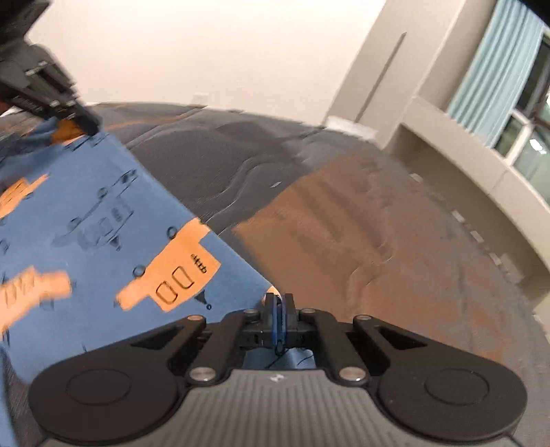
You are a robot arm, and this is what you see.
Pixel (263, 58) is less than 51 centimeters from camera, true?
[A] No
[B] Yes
[A]

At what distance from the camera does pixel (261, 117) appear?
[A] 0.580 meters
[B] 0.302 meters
[A]

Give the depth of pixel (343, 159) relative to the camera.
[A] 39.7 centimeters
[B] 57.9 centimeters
[B]

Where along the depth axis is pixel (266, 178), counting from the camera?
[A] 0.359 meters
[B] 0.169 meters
[A]

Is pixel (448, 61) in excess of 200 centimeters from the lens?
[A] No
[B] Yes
[A]

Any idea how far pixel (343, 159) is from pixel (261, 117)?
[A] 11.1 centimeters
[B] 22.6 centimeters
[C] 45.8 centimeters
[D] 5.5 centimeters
[B]

